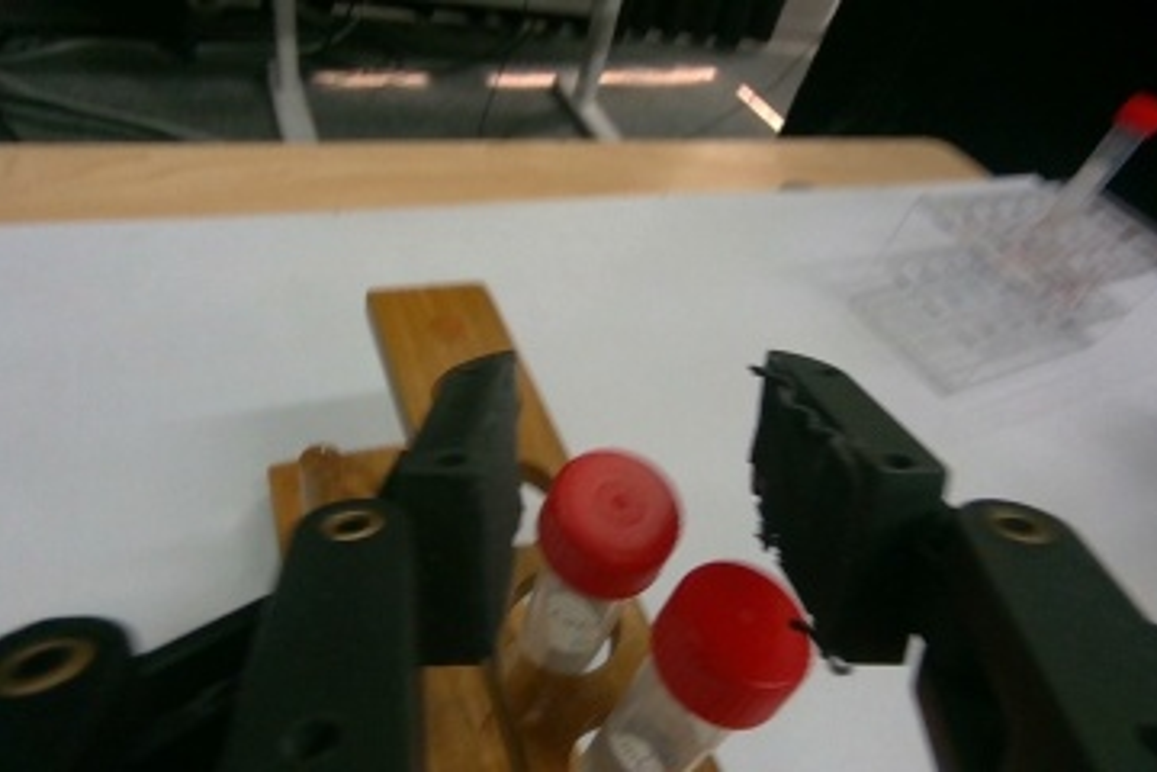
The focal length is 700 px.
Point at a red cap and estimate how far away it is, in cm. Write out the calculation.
Position in the image: (727, 644)
Opposite edges: (677, 590), (787, 699)
Span in the image = √((787 - 677)² + (699 - 590)²) = 155 px
Actual span ≈ 2.0 cm
Depth = focal length · actual span / span in the image = 700 · 2.0 / 155 = 9.0 cm
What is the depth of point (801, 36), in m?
2.68
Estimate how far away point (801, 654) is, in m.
0.08
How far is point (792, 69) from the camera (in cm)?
252.4
